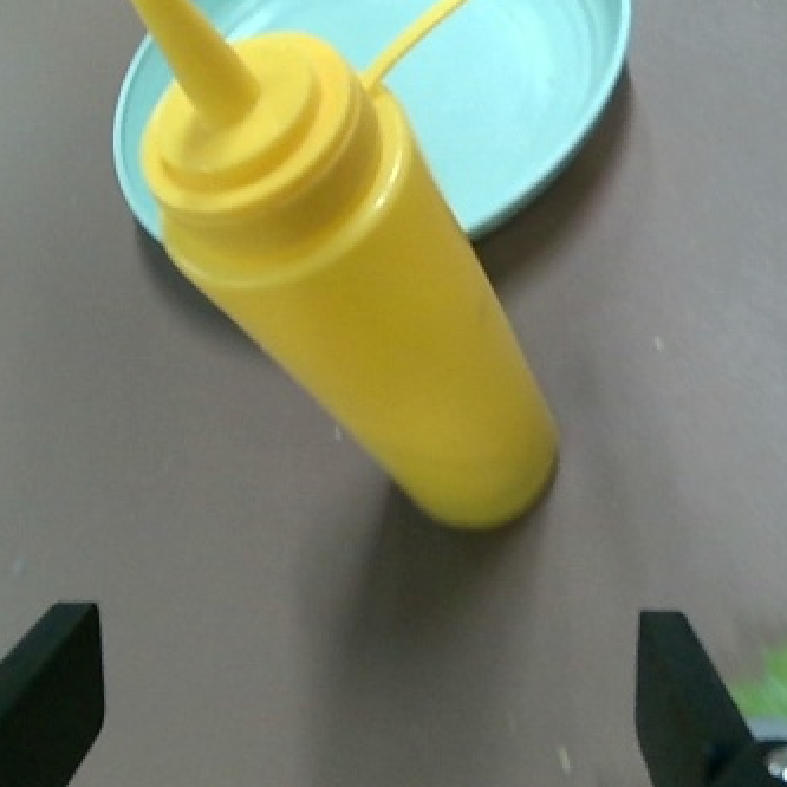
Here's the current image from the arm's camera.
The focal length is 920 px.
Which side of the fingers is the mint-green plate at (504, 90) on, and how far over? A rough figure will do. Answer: right by 4 centimeters
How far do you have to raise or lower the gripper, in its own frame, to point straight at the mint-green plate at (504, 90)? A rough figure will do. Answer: up by 11 centimeters
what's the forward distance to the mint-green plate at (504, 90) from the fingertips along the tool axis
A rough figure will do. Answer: 18 centimeters
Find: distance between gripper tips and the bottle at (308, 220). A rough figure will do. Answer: 8 centimeters
